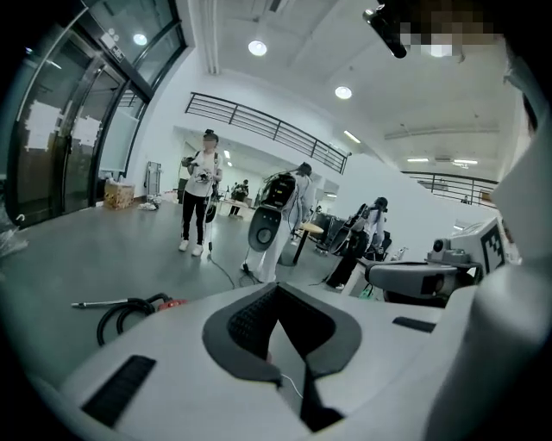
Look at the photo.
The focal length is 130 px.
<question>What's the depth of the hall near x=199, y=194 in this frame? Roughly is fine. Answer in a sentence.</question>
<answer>The camera is separated from the hall near x=199, y=194 by 146 centimetres.</answer>
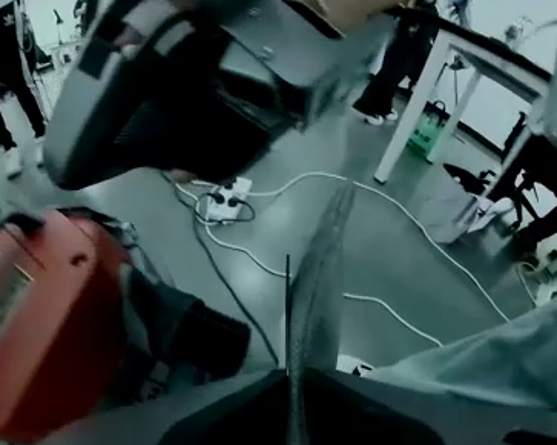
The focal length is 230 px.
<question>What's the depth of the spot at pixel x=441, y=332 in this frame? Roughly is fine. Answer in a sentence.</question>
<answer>The camera is separated from the spot at pixel x=441, y=332 by 62 centimetres.</answer>
